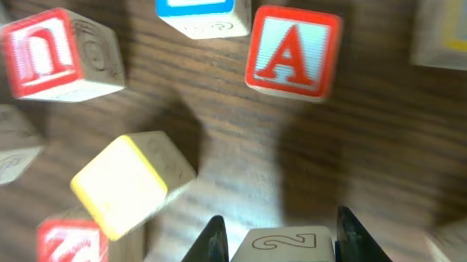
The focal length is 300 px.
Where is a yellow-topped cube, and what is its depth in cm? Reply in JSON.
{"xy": [139, 173], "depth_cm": 11.4}
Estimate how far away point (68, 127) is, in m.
0.151
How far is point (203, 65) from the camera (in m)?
0.140
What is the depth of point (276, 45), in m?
0.106
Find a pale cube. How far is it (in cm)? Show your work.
Pixel: (64, 61)
Edge pixels: (51, 10), (72, 102)
Size in pixels = √((72 - 51)² + (102 - 10)²) = 94 px
True size ≈ 4.0 cm
Distance from the camera = focal length · true size / size in pixels = 300 · 4.0 / 94 = 12.8 cm
